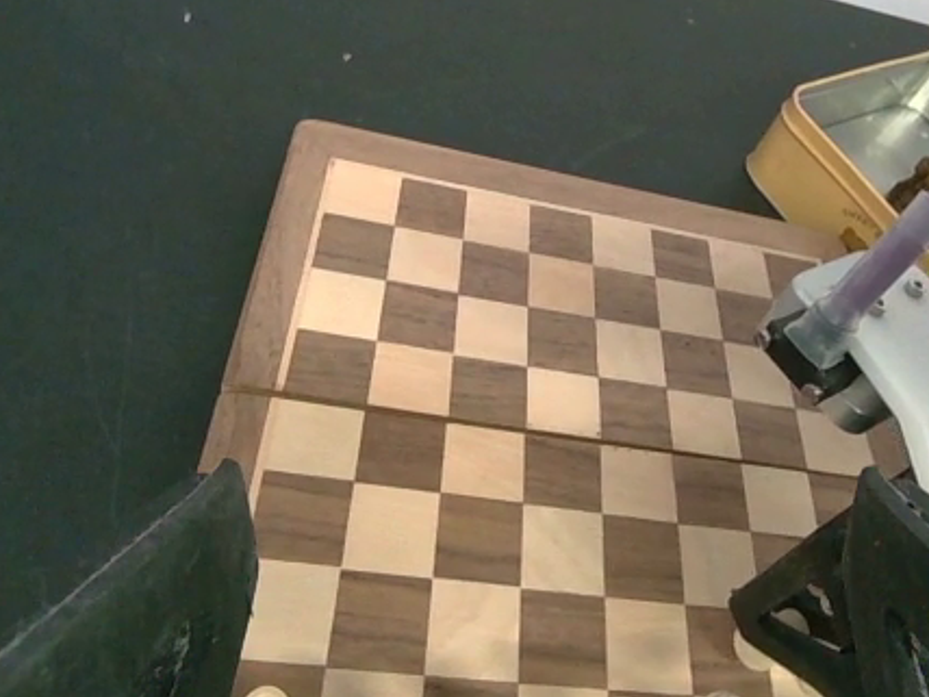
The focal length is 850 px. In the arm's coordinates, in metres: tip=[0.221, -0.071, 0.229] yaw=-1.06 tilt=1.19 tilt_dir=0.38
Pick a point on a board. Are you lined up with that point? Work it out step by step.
Board: pixel (508, 424)
Spot straight below the gripper: below the picture
Gap right in the picture: about 0.046 m
Gap up in the picture: about 0.122 m
Picture right, in the arm's axes = (cos(yaw), sin(yaw)) = (cos(-1.06), sin(-1.06)) = (0.489, -0.872)
Picture up, in the arm's axes = (-sin(yaw), cos(yaw)) = (0.872, 0.489)
Move = gap right * picture right + gap up * picture up = 0.046 * (0.489, -0.872) + 0.122 * (0.872, 0.489) = (0.129, 0.020) m
Target = tip + move = (0.221, -0.071) + (0.129, 0.020) = (0.350, -0.051) m
Distance to move = sqrt(0.129^2 + 0.020^2) = 0.131 m
Lined up (within 0.02 m)? 0.131 >= 0.02, so no
